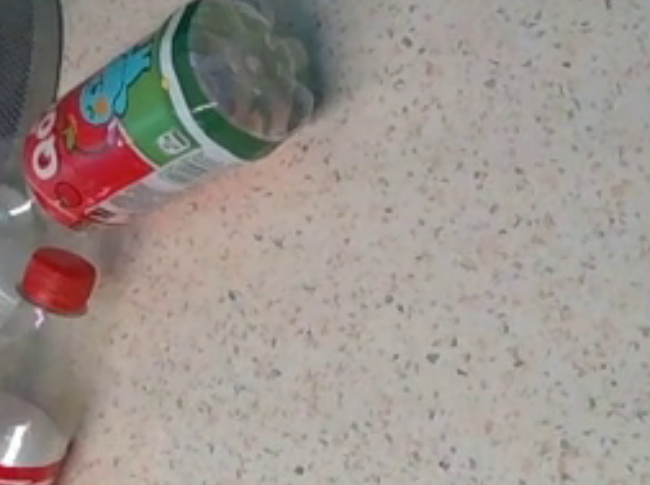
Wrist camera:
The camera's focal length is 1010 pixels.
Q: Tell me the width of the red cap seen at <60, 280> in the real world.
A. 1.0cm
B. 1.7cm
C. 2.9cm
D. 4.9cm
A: C.
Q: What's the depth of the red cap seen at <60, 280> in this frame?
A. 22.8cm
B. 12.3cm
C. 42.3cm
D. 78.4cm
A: C.
